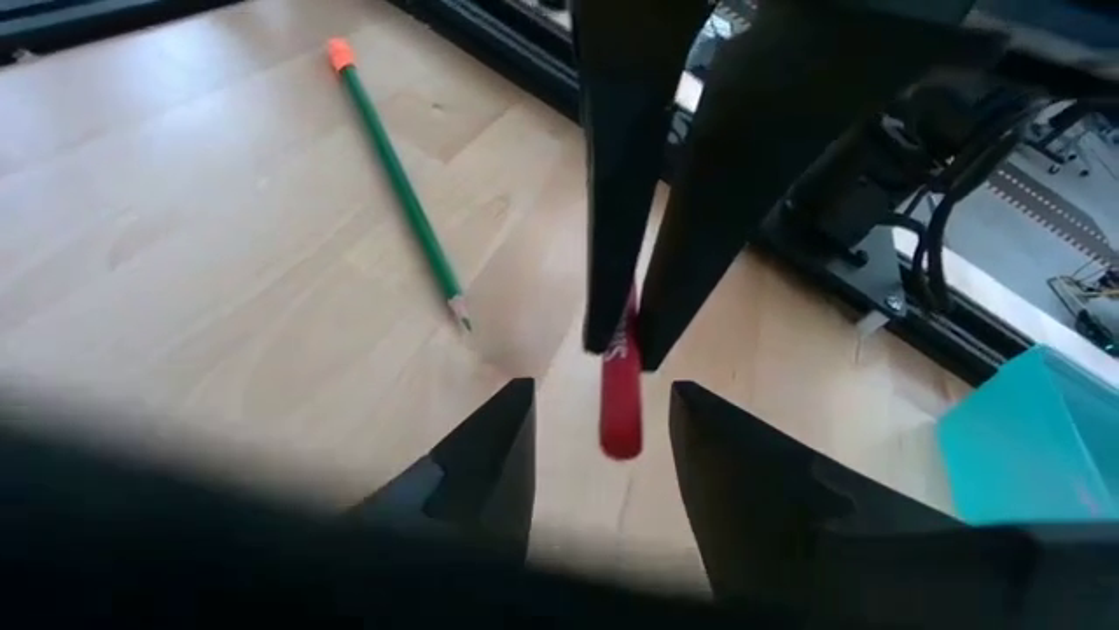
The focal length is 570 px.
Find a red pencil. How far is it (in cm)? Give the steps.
Location: (619, 413)
Edges: (620, 322), (620, 459)
Apparent size = 459 - 322 = 137 px
Actual size: about 2.9 cm
Distance = focal length * actual size / apparent size = 570 * 2.9 / 137 = 12.1 cm
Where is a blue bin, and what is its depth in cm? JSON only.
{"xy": [1027, 434], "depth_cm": 26.9}
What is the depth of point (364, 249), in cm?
23.3
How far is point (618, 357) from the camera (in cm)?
11.8
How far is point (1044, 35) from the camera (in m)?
0.10
